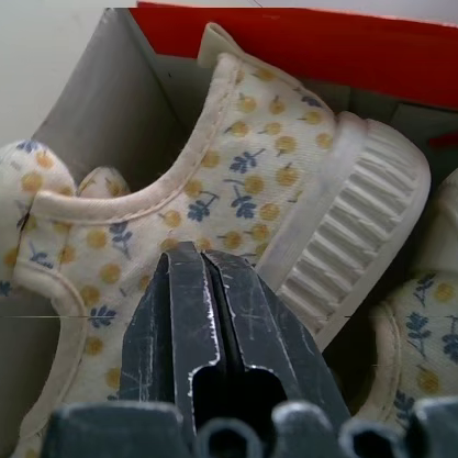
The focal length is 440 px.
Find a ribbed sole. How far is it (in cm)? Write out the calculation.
Pixel: (326, 255)
Edges: (298, 206), (393, 259)
Apparent span = √((393 - 298)² + (259 - 206)²) = 109 px
Physical span ≈ 2.5 cm
Depth = focal length · physical span / apparent span = 440 · 2.5 / 109 = 10.1 cm
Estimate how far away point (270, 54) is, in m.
0.119
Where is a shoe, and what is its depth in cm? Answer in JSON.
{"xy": [286, 186], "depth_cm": 10.6}
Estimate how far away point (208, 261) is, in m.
0.098
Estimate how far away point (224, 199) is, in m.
0.108
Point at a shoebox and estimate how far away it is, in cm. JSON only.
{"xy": [144, 62], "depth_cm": 14.7}
